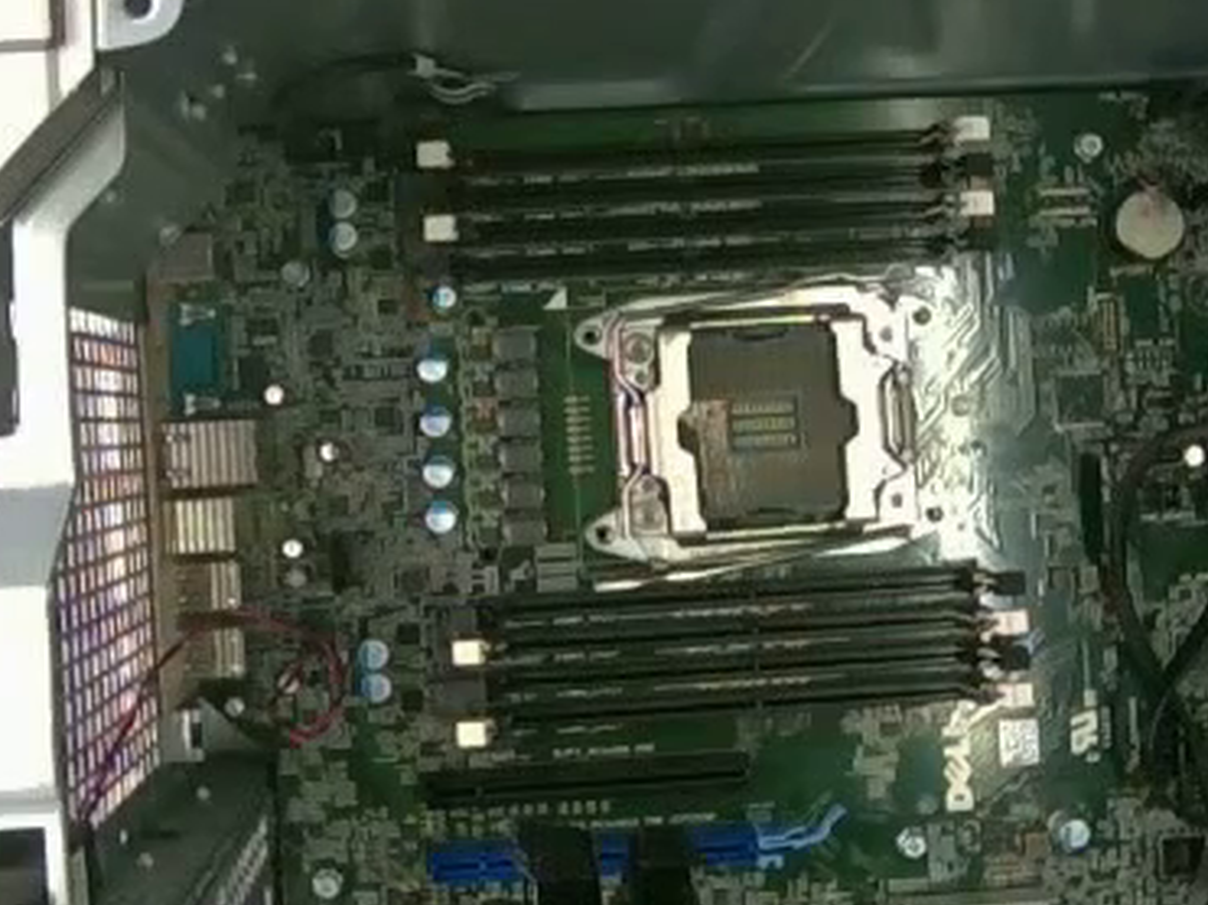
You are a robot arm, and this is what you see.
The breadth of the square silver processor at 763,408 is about 8.4 centimeters.
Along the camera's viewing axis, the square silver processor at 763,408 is 36.0 centimeters out.
